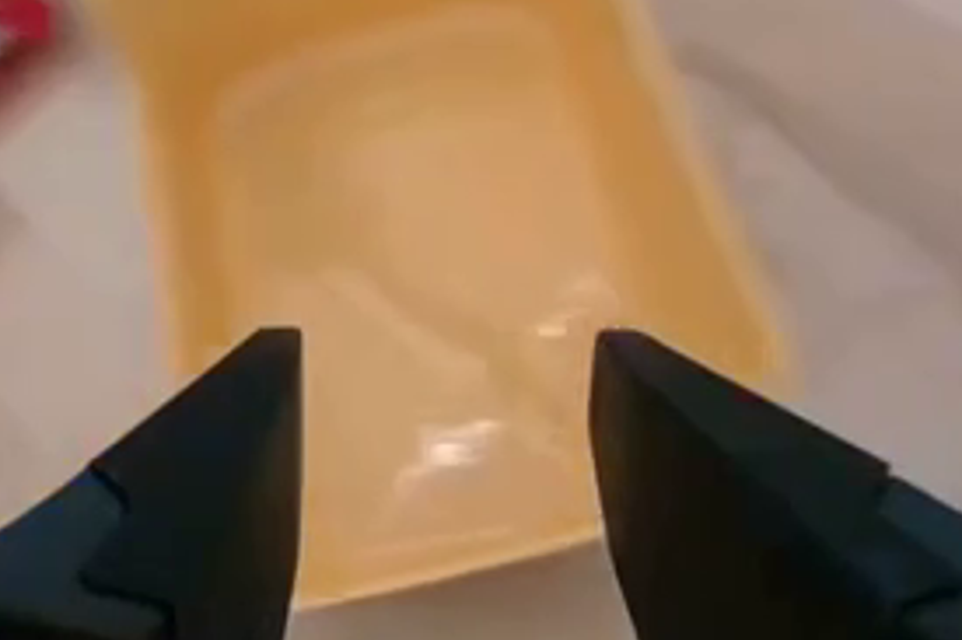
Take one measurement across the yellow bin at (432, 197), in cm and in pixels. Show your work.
Actual size: about 14.0 cm
Edges: (170, 299), (674, 98)
Size in the image = sqrt((674 - 170)^2 + (299 - 98)^2) = 543 px
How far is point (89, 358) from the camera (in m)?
0.356
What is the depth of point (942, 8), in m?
0.347
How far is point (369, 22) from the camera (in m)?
0.375
